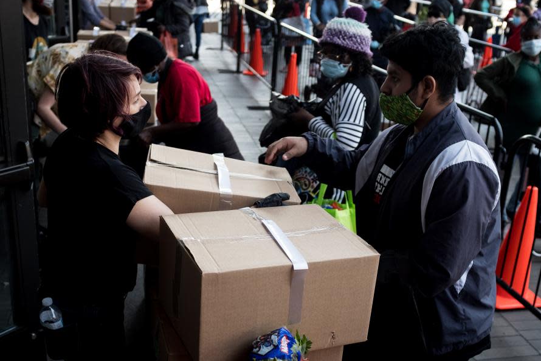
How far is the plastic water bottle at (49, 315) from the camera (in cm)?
247.9
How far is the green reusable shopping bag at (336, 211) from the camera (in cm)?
272.1
